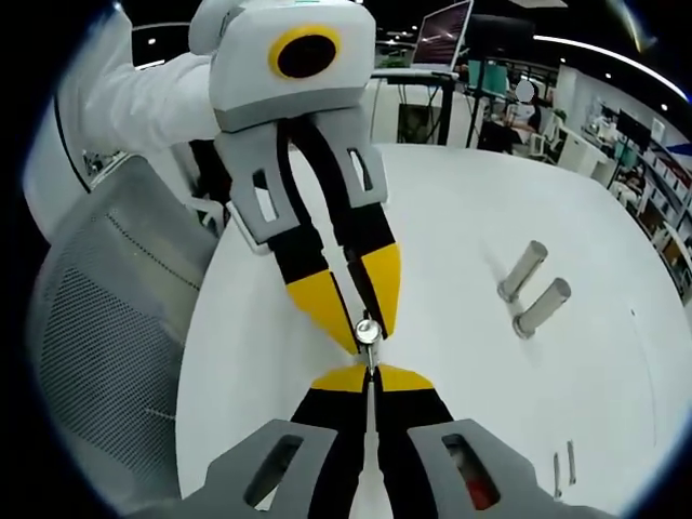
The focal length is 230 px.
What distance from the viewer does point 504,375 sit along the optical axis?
0.468 feet

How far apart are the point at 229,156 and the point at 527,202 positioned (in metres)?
0.414

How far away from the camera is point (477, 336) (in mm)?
168

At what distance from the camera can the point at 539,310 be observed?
0.466 feet

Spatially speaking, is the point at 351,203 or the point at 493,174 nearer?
the point at 351,203

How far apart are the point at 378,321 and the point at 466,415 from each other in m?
0.104

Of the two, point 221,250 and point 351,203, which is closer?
point 351,203

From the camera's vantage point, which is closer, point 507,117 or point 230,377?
point 230,377

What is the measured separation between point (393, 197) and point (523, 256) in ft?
0.616

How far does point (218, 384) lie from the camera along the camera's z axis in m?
0.142

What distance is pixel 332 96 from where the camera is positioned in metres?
0.091

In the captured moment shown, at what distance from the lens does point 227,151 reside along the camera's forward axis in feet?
0.287

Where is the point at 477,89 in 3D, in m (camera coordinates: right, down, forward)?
(0.828, -1.239, 1.107)

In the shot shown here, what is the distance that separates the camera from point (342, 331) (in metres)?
0.103

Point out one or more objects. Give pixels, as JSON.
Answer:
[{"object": "thin cotter pin", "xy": [370, 360]}, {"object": "mesh office chair", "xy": [109, 314]}]

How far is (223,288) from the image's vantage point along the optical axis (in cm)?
20.6

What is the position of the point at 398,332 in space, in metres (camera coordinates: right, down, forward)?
(0.031, 0.053, 0.176)

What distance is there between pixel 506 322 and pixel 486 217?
6.15 inches
